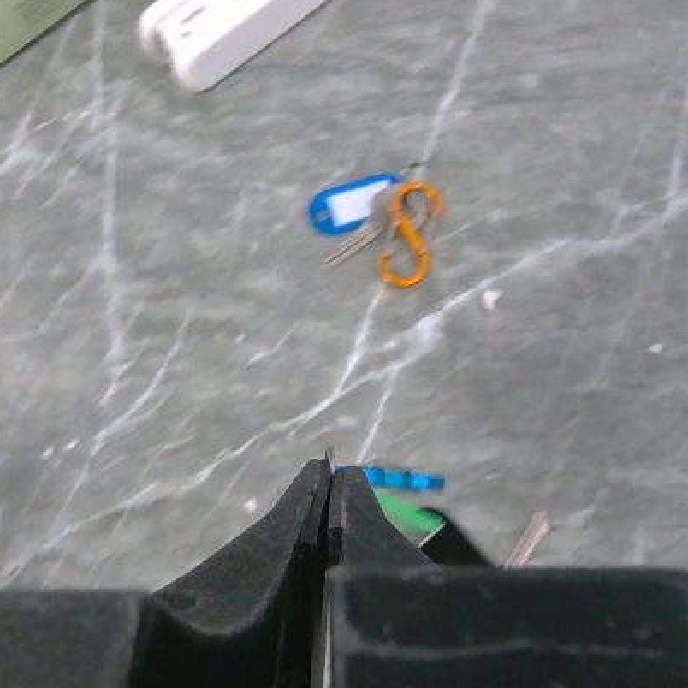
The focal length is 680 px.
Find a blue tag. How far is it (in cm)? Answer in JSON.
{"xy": [338, 211], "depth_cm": 31.6}
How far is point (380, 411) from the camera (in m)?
0.295
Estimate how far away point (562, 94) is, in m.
0.334
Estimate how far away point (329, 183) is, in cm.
32.4
